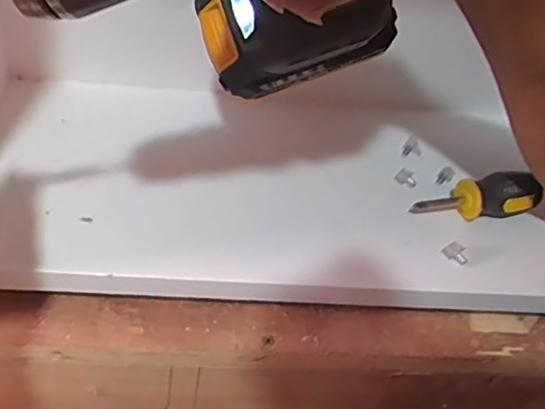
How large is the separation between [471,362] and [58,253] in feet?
0.922

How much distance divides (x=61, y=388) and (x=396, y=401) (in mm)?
237

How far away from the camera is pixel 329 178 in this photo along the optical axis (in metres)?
0.439

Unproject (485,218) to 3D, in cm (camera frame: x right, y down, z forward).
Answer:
(15.5, 1.0, 43.7)

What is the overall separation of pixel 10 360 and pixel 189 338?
0.370 feet

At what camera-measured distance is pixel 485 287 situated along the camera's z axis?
0.393 metres

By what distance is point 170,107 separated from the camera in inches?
19.02

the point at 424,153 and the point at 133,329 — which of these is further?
the point at 424,153

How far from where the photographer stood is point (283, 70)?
343mm

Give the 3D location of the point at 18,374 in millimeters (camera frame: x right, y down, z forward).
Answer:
(-165, 111, 374)

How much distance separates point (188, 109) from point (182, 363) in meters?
0.211

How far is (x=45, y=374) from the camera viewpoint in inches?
14.75

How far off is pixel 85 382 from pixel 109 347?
42 mm

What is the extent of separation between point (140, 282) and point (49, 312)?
0.065m

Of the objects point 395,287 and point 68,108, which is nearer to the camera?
point 395,287

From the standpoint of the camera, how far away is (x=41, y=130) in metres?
0.439

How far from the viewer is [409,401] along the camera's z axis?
1.430 feet

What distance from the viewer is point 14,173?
0.395m

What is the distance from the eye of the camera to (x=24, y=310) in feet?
1.209

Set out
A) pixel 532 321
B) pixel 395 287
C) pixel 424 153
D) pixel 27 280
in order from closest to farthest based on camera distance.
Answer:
1. pixel 27 280
2. pixel 395 287
3. pixel 532 321
4. pixel 424 153

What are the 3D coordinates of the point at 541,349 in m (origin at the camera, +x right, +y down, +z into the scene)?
(0.184, 0.099, 0.415)

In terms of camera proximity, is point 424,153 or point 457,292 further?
point 424,153

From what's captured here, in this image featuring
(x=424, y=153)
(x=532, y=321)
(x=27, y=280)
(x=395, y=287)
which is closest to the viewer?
(x=27, y=280)
